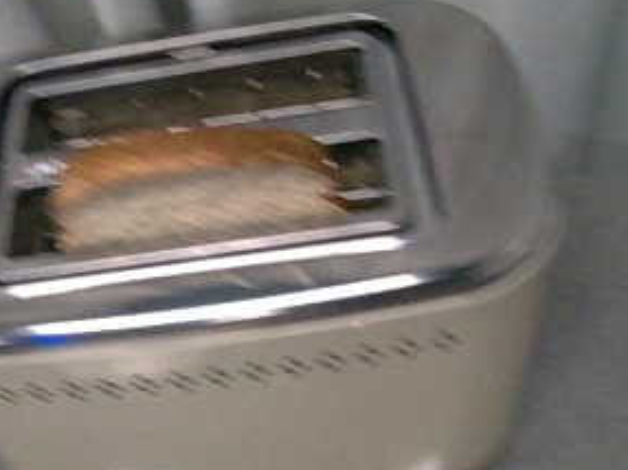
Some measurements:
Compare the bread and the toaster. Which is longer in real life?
toaster
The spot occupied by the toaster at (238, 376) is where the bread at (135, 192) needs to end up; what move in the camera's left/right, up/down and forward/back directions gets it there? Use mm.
right by 34, down by 63 and forward by 30
